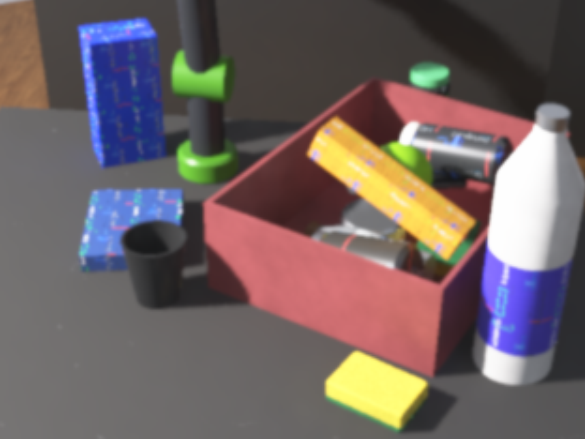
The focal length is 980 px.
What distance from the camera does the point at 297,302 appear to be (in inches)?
44.27

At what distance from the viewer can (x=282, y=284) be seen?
1.123 m

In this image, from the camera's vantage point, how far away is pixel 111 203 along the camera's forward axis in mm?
1303

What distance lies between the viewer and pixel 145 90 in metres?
1.382

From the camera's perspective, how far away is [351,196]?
4.469 ft

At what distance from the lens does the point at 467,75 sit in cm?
173.8

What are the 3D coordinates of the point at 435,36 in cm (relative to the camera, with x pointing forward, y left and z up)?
(170.2, -25.1, 32.0)

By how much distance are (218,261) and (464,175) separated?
327 mm

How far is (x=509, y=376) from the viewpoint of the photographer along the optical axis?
1047 millimetres

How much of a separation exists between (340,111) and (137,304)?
38.8 centimetres

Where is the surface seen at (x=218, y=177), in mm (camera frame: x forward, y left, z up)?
(1384, 102, 59)

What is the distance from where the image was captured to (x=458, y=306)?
3.497 feet

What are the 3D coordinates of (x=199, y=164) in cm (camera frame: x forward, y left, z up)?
(137.2, 12.6, 7.6)

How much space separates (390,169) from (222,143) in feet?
1.123

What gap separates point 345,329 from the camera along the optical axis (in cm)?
110.1
